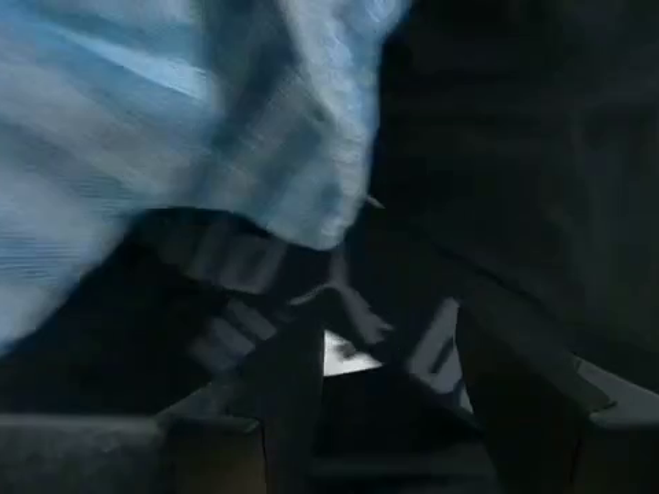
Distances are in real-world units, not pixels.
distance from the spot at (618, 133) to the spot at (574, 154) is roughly 2 centimeters
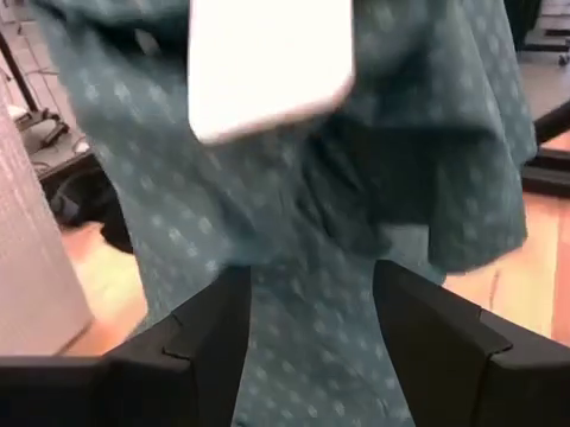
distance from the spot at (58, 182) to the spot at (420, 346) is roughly 53 centimeters
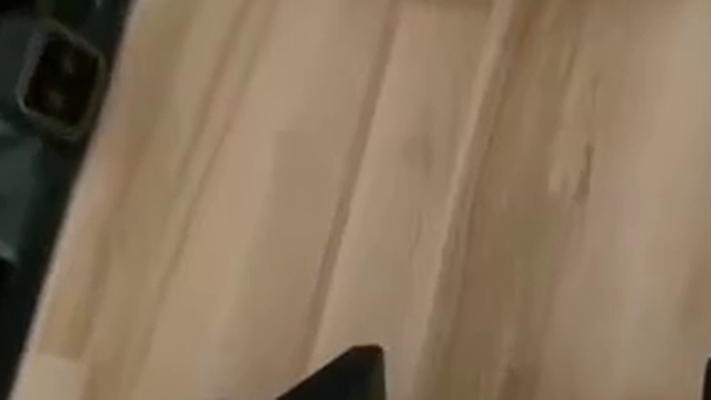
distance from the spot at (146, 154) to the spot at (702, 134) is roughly 26 centimeters
